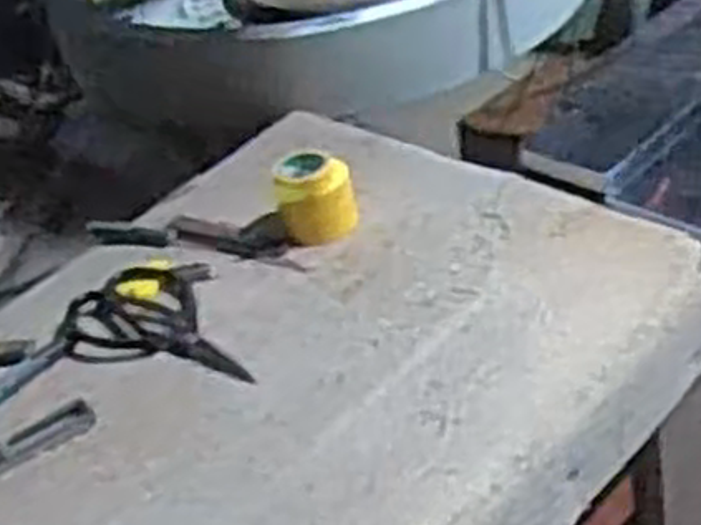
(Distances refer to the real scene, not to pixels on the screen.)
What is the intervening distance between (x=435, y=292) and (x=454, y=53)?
1.266ft

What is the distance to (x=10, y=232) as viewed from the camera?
2.67m

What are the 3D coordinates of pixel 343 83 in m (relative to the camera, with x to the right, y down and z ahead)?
(-0.006, -0.201, 1.412)

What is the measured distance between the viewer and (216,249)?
1119 mm

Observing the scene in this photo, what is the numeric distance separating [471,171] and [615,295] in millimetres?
242

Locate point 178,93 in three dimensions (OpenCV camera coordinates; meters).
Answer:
(-0.196, -0.196, 1.479)

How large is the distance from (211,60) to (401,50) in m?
0.23

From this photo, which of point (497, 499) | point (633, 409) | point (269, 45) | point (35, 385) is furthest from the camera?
point (269, 45)

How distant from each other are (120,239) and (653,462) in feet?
1.67

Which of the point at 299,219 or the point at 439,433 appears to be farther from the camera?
the point at 299,219

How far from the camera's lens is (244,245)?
1118 mm

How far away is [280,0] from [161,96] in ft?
0.63

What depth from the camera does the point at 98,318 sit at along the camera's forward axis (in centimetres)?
107.4

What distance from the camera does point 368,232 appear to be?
3.677ft

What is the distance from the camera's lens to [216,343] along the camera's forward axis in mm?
1019

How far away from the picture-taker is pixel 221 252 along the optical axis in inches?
43.86

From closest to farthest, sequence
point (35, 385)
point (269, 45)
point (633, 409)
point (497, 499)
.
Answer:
point (497, 499), point (633, 409), point (35, 385), point (269, 45)

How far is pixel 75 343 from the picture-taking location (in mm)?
1060

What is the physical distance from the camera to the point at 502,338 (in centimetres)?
96.2

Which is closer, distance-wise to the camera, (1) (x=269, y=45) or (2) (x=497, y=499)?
(2) (x=497, y=499)

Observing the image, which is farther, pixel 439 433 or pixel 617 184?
pixel 617 184

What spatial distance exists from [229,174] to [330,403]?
34.2 cm

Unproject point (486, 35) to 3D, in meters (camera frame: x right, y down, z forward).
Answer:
(0.143, -0.240, 1.310)
